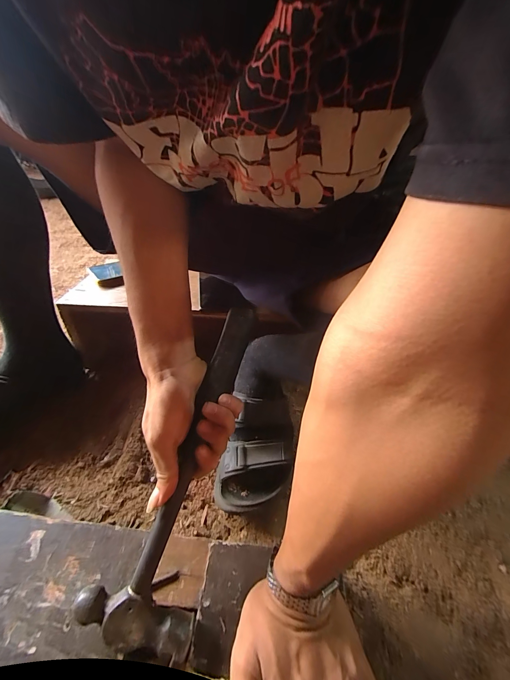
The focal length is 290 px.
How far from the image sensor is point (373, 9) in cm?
12.9

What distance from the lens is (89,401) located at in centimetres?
52.6

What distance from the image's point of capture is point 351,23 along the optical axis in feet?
0.441

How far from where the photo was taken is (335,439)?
0.141 metres

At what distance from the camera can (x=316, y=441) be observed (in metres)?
0.154

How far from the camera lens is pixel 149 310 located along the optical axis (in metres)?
0.280

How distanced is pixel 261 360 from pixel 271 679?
0.309 m

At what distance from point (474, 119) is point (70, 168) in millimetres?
472

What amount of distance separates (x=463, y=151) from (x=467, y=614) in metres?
0.434

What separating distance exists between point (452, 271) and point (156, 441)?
24.6cm

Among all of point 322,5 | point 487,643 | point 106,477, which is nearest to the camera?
point 322,5

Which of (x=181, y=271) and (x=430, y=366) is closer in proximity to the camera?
(x=430, y=366)

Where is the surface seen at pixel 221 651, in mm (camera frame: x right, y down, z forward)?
(-28, 262, 241)

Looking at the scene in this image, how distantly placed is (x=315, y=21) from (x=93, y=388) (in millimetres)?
584

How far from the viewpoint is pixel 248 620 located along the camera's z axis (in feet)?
0.783

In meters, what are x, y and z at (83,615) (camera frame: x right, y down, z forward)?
(-0.138, 0.222, 0.231)

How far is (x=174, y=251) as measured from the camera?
0.967ft

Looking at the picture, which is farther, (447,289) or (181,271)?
(181,271)

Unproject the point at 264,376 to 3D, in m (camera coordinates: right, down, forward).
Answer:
(0.014, 0.055, 0.432)

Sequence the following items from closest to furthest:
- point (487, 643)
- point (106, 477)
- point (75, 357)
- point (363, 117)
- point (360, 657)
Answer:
point (363, 117)
point (360, 657)
point (487, 643)
point (106, 477)
point (75, 357)

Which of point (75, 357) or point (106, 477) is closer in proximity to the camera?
point (106, 477)

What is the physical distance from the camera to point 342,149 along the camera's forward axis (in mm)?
185

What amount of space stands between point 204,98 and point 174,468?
28.5 cm
